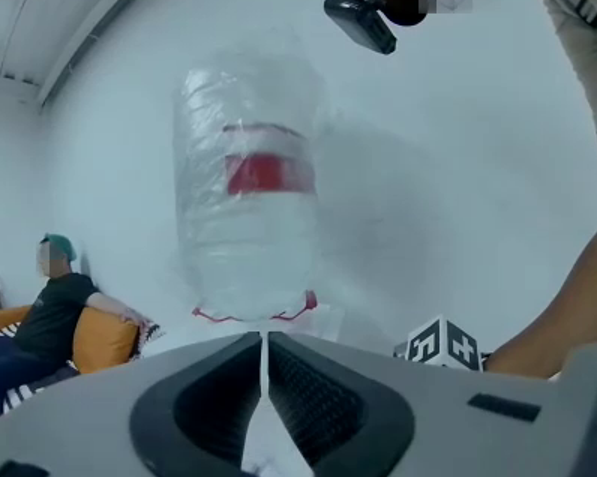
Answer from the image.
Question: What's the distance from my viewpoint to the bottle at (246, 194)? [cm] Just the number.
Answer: 28.2

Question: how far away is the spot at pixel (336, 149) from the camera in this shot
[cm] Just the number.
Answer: 55.2

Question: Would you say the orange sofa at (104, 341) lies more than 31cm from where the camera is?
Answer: yes

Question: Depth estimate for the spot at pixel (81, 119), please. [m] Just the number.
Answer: 1.030

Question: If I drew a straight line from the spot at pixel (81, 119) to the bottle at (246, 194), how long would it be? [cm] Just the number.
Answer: 181.0

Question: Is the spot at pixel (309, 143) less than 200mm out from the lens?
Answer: no

